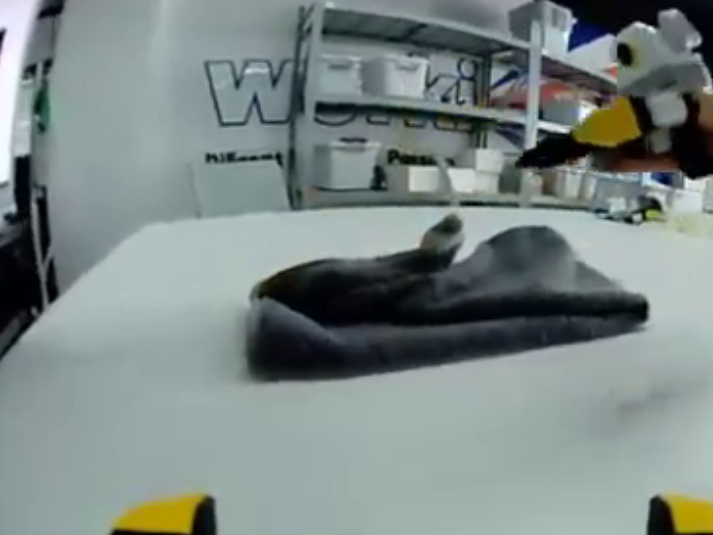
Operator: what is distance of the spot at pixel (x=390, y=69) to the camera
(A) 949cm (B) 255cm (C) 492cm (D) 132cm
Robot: (B)
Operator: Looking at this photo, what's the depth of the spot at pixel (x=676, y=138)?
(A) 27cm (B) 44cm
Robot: (A)
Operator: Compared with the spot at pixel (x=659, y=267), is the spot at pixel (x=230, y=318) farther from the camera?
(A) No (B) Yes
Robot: (A)
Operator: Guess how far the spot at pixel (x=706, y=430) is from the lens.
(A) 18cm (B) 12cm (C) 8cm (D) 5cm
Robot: (A)
